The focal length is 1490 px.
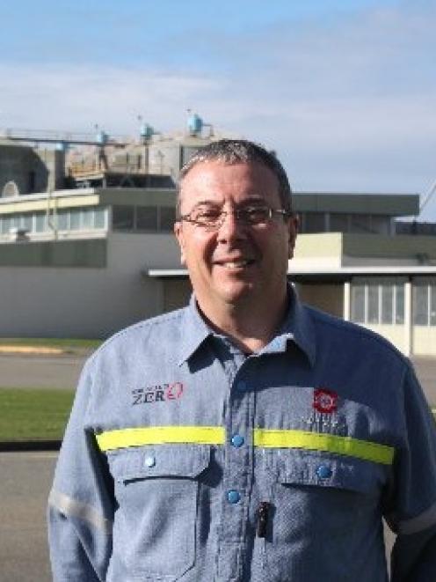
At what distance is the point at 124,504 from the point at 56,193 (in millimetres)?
70295

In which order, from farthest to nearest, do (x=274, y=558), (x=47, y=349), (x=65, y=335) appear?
(x=65, y=335) → (x=47, y=349) → (x=274, y=558)

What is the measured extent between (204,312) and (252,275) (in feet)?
0.59

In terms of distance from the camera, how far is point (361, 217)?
71.7 metres

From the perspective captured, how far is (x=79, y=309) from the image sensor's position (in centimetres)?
6212

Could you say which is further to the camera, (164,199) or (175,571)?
(164,199)

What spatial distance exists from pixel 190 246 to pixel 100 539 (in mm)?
718

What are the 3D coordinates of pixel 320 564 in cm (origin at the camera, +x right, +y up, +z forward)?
(22, -58, 319)

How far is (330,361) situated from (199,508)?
0.45 m

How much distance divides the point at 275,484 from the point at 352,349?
38 cm

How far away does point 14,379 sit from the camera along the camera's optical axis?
31891 millimetres

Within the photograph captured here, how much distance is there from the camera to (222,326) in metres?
3.38

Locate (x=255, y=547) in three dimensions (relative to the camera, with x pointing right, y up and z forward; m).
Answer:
(0.08, -0.55, 3.22)

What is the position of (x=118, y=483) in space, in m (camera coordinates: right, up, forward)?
(-0.23, -0.44, 3.41)

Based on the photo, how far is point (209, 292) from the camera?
3389 mm

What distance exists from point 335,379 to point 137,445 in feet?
1.53

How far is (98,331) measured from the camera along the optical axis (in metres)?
63.4

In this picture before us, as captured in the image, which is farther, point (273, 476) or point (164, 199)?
point (164, 199)

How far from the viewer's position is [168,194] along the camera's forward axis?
66438mm

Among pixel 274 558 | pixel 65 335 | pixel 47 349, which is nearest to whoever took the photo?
pixel 274 558

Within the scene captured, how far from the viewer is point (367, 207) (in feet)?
233

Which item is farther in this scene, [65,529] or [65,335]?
[65,335]

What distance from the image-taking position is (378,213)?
234ft
